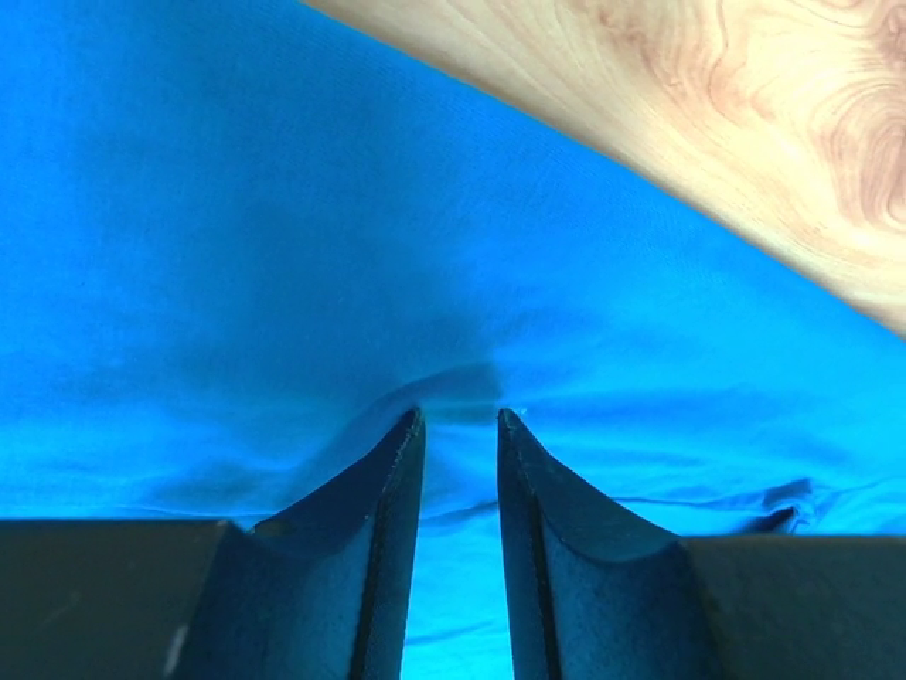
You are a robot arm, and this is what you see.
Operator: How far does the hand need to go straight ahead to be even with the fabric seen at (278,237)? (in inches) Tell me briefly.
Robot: That'd be 0.3 inches.
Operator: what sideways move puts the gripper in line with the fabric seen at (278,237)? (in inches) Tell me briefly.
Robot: Close to 1.4 inches to the left.
